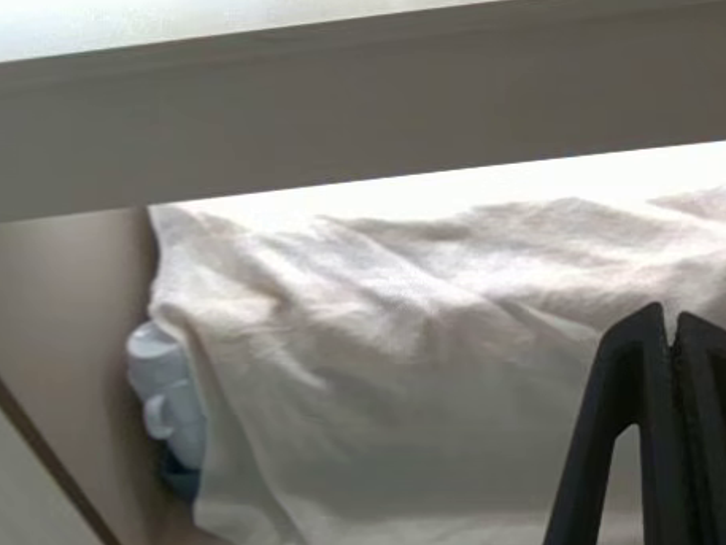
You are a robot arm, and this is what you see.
Input: am i right that the spot at 291,85 is further from camera than the spot at 86,412
A) Yes B) No
Output: B) No
Input: how far away is the spot at 456,253 from the camera in this shot
A) 0.907 meters B) 2.042 meters C) 3.065 meters D) 1.361 meters
Output: A) 0.907 meters
Input: Report the depth value at the spot at 304,232.
A) 0.595 meters B) 0.948 meters C) 1.512 meters
Output: B) 0.948 meters
Input: How far is it from the spot at 291,85 over to the spot at 131,50?
A) 0.134 meters B) 0.034 meters C) 0.054 meters D) 0.085 meters
Output: D) 0.085 meters
